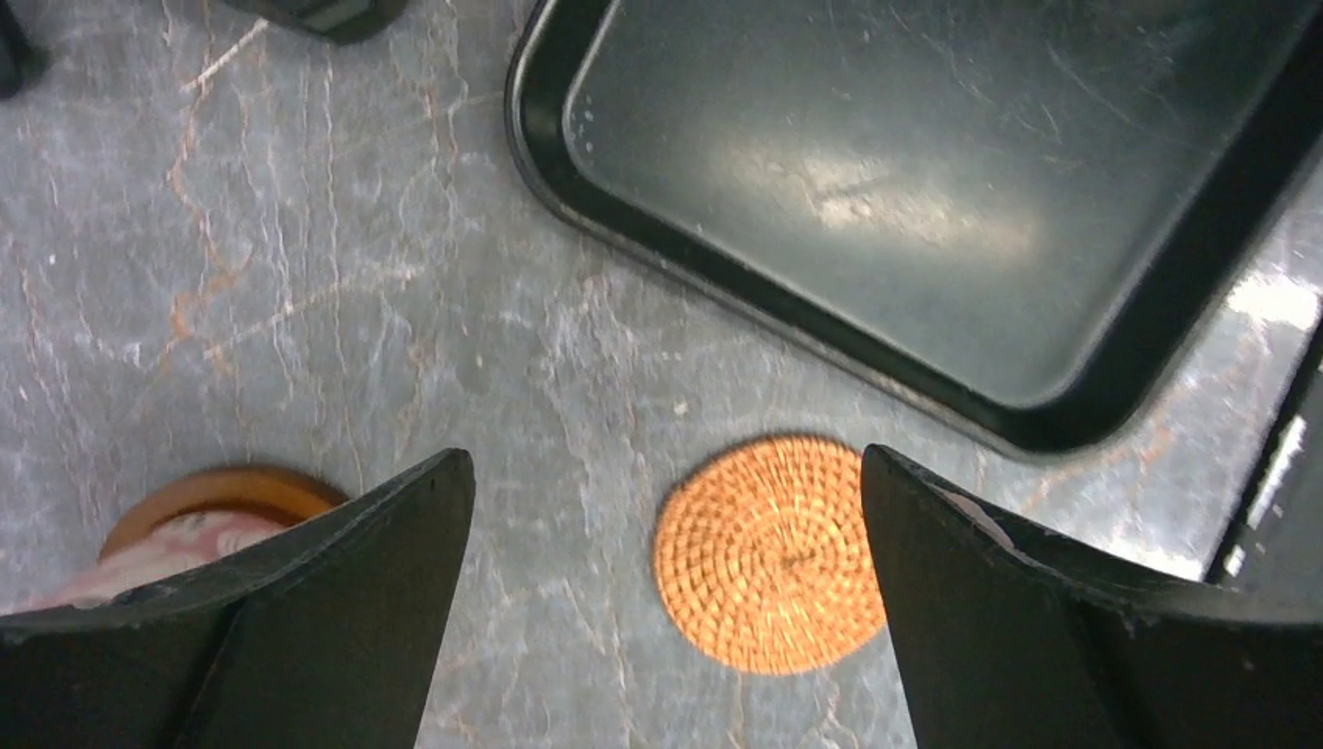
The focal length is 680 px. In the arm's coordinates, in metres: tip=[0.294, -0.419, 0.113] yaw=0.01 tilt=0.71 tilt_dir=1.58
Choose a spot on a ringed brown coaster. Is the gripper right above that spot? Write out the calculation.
Ringed brown coaster: at (760, 550)
Going straight down, the gripper lands at: (665, 381)
Gap right in the image: about 0.035 m
Gap up in the image: about -0.064 m
Image right, in the arm's axes = (cos(yaw), sin(yaw)) = (cos(0.01), sin(0.01)) = (1.000, 0.010)
Image up, in the arm's axes = (-sin(yaw), cos(yaw)) = (-0.010, 1.000)
Move = gap right * image right + gap up * image up = 0.035 * (1.000, 0.010) + (-0.064) * (-0.010, 1.000) = (0.036, -0.064) m
Target = tip + move = (0.294, -0.419) + (0.036, -0.064) = (0.330, -0.483) m
Length of the move = sqrt(0.036^2 + (-0.064)^2) = 0.073 m
Lined up (within 0.02 m)? 0.073 >= 0.02, so no
